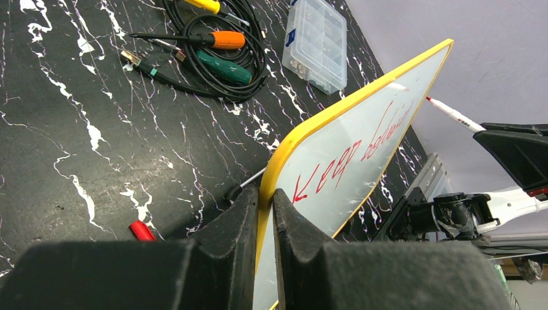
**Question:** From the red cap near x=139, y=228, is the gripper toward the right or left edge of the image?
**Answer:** Right.

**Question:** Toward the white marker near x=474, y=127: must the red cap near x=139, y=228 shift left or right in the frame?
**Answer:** Right.

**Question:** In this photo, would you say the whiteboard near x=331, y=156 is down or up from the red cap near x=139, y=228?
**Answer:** Up.

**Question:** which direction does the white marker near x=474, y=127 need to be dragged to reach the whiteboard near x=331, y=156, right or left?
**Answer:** Left.

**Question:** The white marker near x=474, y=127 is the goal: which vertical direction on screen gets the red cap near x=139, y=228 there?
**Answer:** Up.

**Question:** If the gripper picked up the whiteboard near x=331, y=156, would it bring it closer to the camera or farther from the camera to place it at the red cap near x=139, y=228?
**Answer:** Farther.

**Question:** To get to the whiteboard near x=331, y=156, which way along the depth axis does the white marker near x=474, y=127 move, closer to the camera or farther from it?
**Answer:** Closer.

